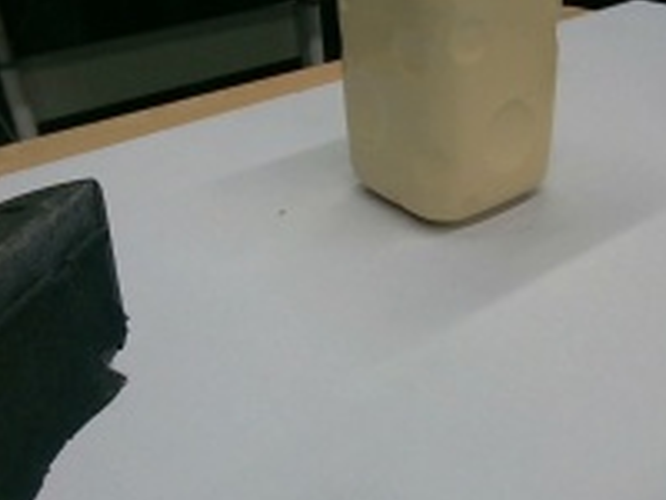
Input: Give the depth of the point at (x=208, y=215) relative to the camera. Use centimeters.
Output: 37.1 cm
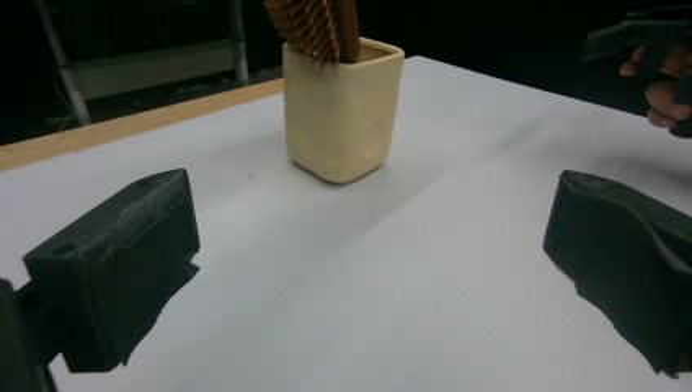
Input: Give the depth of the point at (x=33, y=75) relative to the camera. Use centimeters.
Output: 132.2 cm
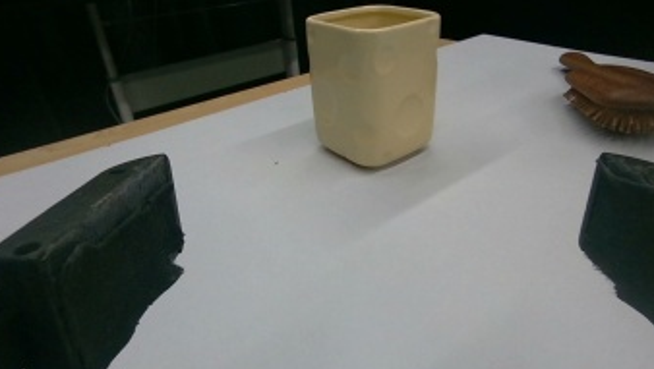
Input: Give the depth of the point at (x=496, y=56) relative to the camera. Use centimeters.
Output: 58.6 cm
